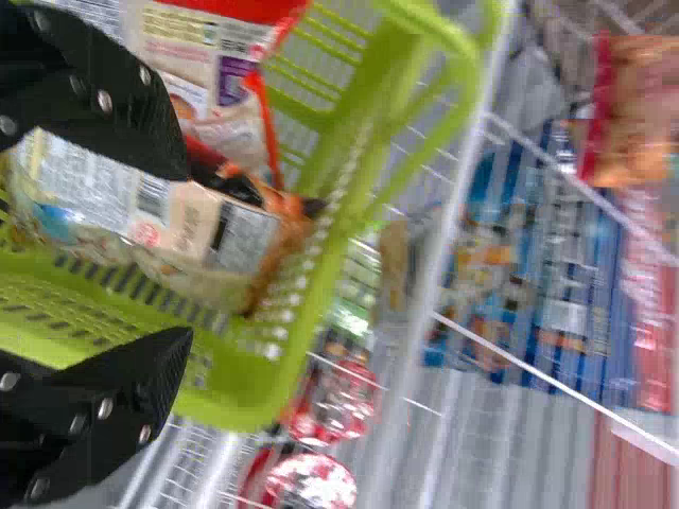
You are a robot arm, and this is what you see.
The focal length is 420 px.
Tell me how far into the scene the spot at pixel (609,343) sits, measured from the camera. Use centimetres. 34.7
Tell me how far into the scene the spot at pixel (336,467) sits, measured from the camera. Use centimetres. 53.6
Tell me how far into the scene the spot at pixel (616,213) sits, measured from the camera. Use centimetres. 34.9
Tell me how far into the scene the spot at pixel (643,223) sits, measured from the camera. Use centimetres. 37.6
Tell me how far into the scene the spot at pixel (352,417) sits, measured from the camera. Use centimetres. 54.8
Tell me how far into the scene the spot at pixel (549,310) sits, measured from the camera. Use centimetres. 36.8
